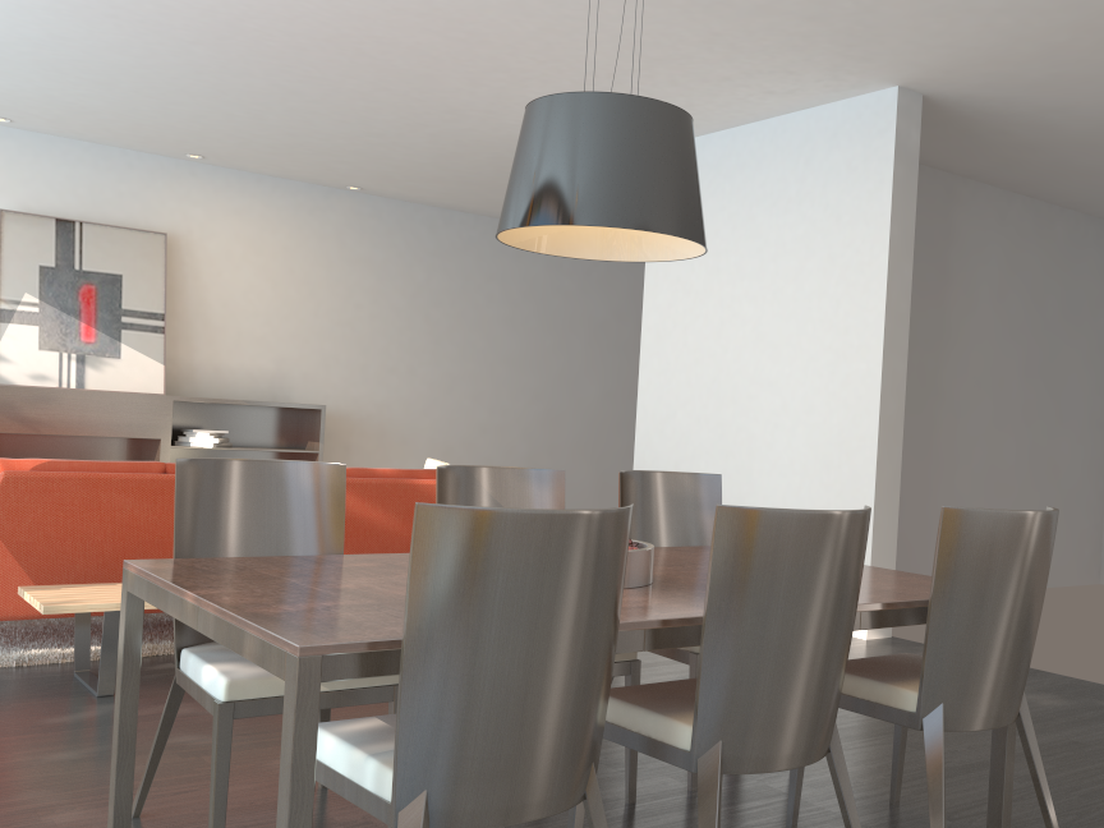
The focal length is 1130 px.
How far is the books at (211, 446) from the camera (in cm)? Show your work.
Edges: (173, 445), (230, 444)
Physical size ≈ 46.2 cm
Size in the image = √((230 − 173)² + (445 − 444)²) = 57 px
Distance from the camera = focal length × physical size / size in the image = 1130 × 46.2 / 57 = 915.9 cm
